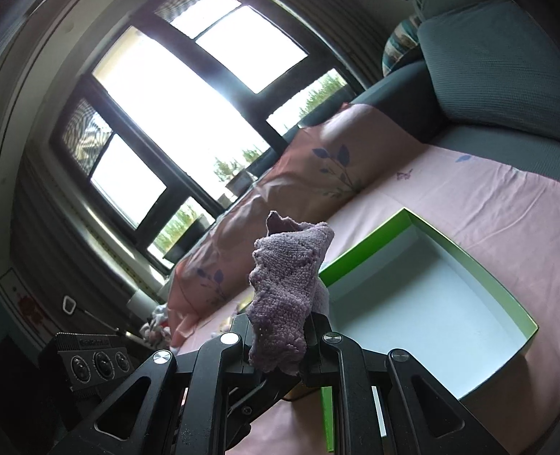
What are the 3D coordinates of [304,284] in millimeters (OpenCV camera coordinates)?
(11, 24, 93)

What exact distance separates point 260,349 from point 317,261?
4.8cm

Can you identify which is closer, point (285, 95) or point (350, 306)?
point (350, 306)

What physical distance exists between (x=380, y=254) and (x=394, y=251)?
2.6 cm

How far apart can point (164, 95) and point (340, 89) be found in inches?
45.15

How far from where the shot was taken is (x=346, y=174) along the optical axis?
61.6 cm

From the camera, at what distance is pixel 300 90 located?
117.3 centimetres

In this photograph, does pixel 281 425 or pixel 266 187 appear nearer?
pixel 281 425

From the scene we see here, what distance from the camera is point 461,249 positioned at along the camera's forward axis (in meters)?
0.176

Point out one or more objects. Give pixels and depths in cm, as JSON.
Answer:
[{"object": "green box", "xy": [367, 251], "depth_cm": 33.4}, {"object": "purple cloth", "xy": [287, 280], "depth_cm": 9.2}]

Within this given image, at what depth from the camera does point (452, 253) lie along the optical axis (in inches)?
8.15

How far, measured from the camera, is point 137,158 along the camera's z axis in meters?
1.237

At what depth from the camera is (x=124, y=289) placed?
1.273m

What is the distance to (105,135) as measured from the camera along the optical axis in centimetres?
111.7

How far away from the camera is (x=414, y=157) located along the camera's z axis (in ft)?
1.723

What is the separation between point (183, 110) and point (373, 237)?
1.381m

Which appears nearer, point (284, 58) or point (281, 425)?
point (281, 425)

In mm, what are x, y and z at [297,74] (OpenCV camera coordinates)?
(109, -933, 1128)
